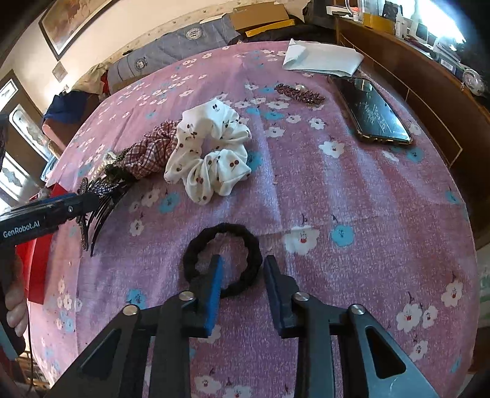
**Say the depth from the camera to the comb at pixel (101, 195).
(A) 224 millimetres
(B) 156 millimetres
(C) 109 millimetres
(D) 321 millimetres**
B

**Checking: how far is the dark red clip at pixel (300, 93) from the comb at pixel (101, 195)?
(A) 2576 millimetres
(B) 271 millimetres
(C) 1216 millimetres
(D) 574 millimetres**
B

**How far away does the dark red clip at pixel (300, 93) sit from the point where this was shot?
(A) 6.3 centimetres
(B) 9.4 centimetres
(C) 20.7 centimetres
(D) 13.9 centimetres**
C

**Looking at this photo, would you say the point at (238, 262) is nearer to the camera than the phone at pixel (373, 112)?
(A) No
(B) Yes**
B

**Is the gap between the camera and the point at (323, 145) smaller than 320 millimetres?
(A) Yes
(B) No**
A

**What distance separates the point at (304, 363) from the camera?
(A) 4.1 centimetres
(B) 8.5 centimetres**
A

